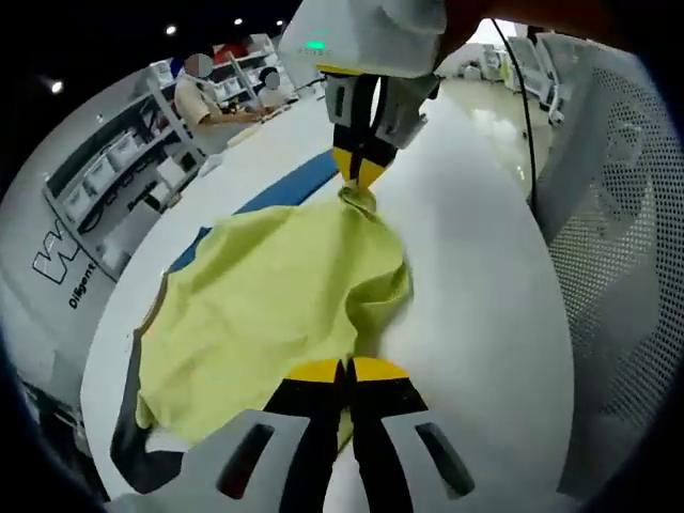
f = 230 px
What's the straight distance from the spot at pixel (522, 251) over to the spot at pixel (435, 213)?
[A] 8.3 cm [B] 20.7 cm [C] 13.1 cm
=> A
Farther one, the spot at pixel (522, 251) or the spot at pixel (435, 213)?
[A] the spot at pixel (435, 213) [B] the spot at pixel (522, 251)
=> A
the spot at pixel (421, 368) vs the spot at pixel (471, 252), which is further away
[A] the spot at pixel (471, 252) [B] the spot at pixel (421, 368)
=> A
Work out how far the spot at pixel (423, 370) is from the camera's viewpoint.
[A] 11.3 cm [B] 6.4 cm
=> A
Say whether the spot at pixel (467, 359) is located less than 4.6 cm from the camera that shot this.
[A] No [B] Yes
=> A
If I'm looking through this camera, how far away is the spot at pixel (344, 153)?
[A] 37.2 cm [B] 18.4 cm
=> B
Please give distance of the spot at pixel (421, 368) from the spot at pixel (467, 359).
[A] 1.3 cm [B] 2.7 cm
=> B
